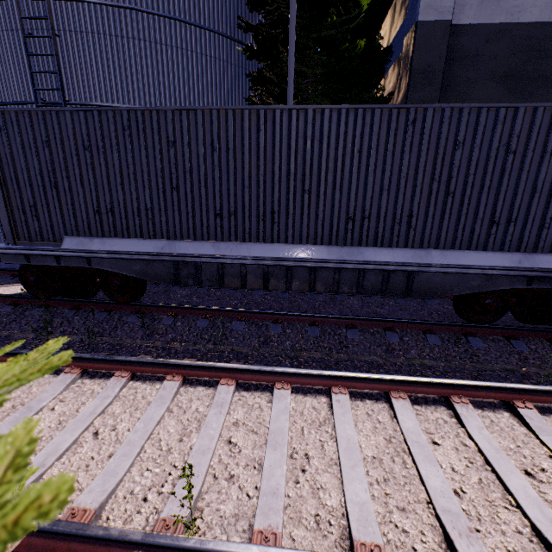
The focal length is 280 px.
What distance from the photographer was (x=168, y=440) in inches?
120

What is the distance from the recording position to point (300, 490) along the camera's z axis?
2.56 m

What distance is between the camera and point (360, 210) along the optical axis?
16.8 feet

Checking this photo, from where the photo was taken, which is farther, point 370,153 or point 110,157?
point 110,157

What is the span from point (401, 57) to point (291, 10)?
434 cm

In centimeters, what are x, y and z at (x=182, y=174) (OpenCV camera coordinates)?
(-178, -193, 525)

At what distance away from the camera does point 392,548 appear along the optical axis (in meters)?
2.14

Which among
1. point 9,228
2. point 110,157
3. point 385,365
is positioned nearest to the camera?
point 385,365

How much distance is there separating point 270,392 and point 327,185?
3.64 meters

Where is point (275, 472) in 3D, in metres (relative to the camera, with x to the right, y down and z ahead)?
(0.00, 1.90, 2.67)

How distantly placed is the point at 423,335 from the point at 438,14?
896 centimetres

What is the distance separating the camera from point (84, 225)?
18.7 ft

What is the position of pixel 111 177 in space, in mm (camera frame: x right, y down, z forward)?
(-3214, -1932, 5398)

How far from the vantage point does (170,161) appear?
17.0 ft

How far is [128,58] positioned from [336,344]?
12213 millimetres

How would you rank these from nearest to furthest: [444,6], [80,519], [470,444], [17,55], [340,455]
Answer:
1. [80,519]
2. [340,455]
3. [470,444]
4. [444,6]
5. [17,55]

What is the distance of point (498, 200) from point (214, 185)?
5081mm

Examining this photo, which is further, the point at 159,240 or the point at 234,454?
the point at 159,240

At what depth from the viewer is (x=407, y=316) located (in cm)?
637

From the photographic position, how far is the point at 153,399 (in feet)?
11.7

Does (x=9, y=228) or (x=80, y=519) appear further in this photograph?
(x=9, y=228)

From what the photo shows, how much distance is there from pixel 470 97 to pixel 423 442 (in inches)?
392

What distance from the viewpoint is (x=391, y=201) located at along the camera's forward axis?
16.4 ft
